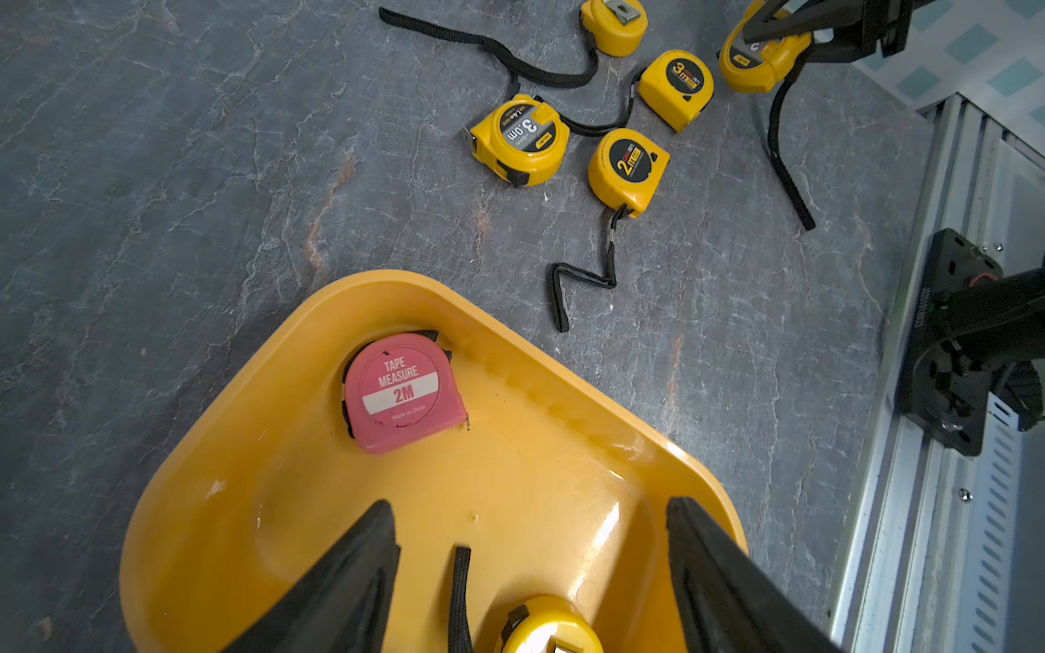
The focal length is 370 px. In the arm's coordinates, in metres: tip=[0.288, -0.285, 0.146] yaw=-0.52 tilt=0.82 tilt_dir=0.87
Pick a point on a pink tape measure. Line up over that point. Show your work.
Pink tape measure: pixel (401, 390)
Spot straight below the gripper: (486, 482)
Gap right in the image: about -0.050 m
Gap up in the image: about 0.046 m
Image right, in the arm's axes = (cos(yaw), sin(yaw)) = (cos(-0.52), sin(-0.52)) = (0.868, -0.497)
Image up, in the arm's axes = (-sin(yaw), cos(yaw)) = (0.497, 0.868)
Move = gap right * image right + gap up * image up = -0.050 * (0.868, -0.497) + 0.046 * (0.497, 0.868) = (-0.021, 0.065) m
Target = tip + move = (0.288, -0.285) + (-0.021, 0.065) = (0.267, -0.220) m
Length of the move = sqrt((-0.021)^2 + 0.065^2) = 0.068 m
Lined up before moving (within 0.02 m)? 0.068 >= 0.02, so no
